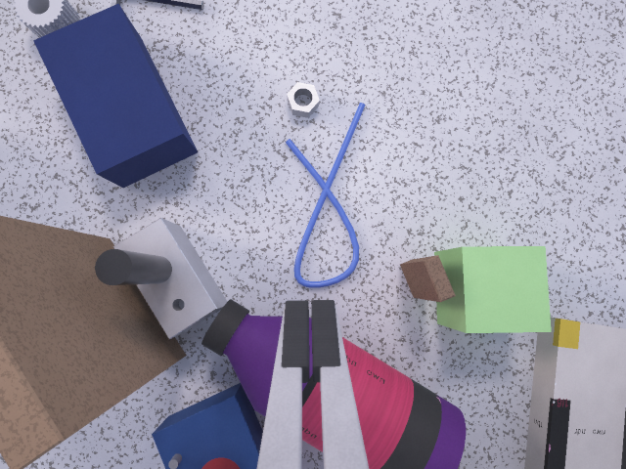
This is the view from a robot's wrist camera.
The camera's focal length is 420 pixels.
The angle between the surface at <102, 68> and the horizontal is 0 degrees.
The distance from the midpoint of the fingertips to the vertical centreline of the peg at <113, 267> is 3.3 inches.
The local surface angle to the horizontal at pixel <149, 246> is 0 degrees.
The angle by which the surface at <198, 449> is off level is 0 degrees.
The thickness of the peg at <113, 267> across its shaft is 0.6 inches.
